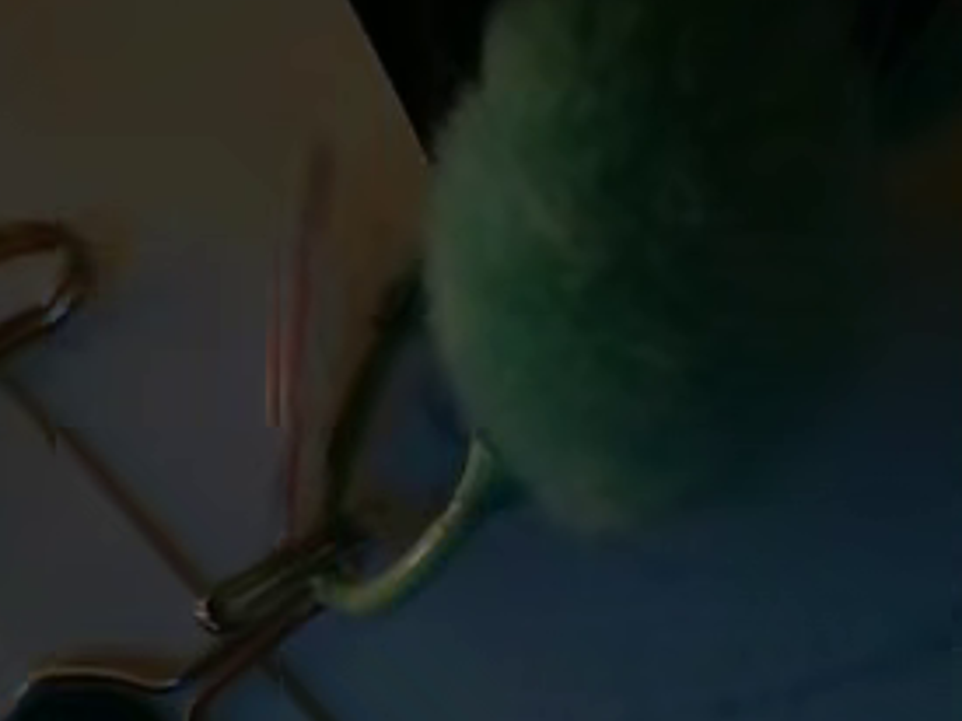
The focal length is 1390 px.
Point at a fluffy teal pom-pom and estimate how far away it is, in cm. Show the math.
Position in the image: (648, 229)
Opposite edges: (432, 222), (869, 222)
Apparent span = 869 − 432 = 437 px
Real span ≈ 2.3 cm
Depth = focal length × real span ÷ apparent span = 1390 × 2.3 ÷ 437 = 7.3 cm
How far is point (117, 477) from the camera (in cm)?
17.5
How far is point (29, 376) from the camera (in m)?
0.180
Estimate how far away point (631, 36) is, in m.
0.068
